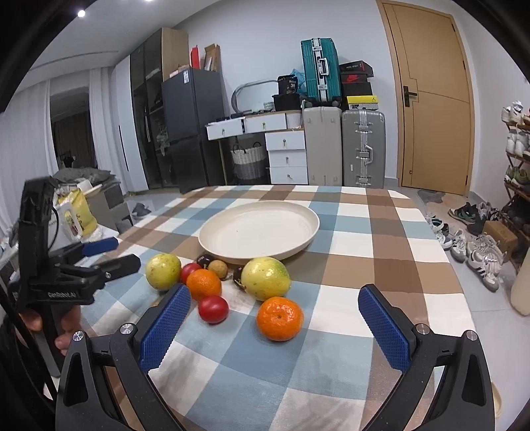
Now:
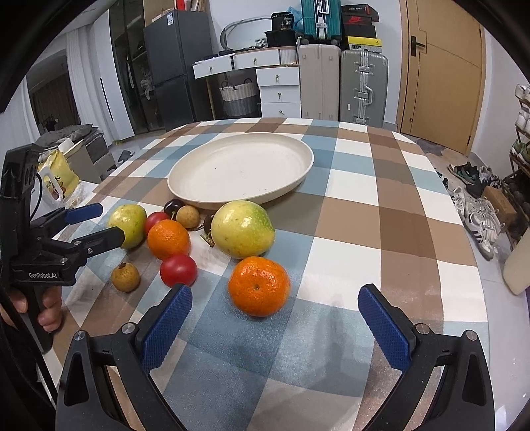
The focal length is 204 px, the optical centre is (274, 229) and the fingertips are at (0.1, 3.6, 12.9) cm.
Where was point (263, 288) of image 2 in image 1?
[284, 317]
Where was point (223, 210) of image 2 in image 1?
[251, 263]
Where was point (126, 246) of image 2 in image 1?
[161, 288]
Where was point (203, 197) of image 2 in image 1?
[229, 253]
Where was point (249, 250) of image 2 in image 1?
[273, 293]
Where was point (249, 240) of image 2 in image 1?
[272, 285]
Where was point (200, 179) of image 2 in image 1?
[225, 239]
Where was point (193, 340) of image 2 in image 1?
[224, 362]
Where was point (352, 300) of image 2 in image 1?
[354, 329]
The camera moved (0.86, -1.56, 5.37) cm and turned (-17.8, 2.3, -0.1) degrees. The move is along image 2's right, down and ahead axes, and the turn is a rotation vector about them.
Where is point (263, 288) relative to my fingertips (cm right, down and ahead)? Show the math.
Same point in image 1: (284, 317)
Lens distortion: too large to triangulate
Depth ≈ 12.5 cm
Right of the camera ≈ -0.8 cm
Down from the camera ≈ 3.7 cm
Offset = (right, down, depth) − fingertips = (-0.8, 3.7, 12.5) − (0.1, 3.6, 12.9) = (-0.9, 0.1, -0.4) cm
Would the fingertips close on that exact spot? yes
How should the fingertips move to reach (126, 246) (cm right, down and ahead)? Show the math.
Same point in image 1: (161, 288)
Lens distortion: too large to triangulate
Depth ≈ 17.8 cm
Right of the camera ≈ -16.2 cm
Down from the camera ≈ 1.9 cm
Offset = (right, down, depth) − fingertips = (-16.2, 1.9, 17.8) − (0.1, 3.6, 12.9) = (-16.3, -1.7, 4.9) cm
Would the fingertips close on that exact spot? no
